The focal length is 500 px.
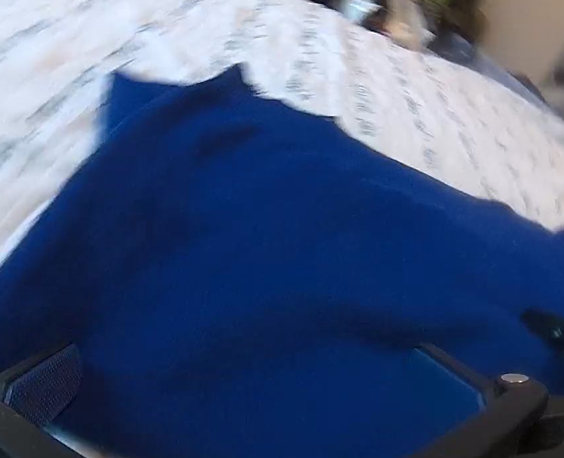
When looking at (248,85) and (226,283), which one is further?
(248,85)

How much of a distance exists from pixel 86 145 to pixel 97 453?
0.161 metres

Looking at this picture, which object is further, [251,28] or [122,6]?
[251,28]

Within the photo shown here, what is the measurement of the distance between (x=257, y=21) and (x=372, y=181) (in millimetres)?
319

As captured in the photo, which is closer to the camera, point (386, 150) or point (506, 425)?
point (506, 425)

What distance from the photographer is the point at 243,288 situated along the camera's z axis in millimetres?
194

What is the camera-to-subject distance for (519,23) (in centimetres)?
241.6

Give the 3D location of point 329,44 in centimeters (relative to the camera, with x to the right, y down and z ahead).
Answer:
(5.9, -22.0, 56.5)

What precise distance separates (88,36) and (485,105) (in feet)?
1.995

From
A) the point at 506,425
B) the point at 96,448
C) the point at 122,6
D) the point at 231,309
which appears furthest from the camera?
the point at 122,6

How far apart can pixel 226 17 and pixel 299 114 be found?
215 millimetres

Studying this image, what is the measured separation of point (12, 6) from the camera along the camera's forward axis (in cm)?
32.1

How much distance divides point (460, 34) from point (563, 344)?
105.6 centimetres

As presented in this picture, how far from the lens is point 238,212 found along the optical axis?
0.226 metres

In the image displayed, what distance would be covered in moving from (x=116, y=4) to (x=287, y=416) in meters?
0.386

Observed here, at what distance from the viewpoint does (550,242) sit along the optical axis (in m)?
0.368

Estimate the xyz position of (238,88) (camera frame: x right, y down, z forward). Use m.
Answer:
(-0.029, -0.094, 0.325)

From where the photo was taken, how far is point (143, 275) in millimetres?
180

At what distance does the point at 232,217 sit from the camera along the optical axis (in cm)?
22.3

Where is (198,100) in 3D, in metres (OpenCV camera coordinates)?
(-0.048, -0.075, 0.279)

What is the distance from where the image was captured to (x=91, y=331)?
15.4 centimetres

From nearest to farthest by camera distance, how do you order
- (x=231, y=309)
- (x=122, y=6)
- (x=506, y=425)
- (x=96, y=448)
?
1. (x=506, y=425)
2. (x=96, y=448)
3. (x=231, y=309)
4. (x=122, y=6)

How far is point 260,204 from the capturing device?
23.6cm
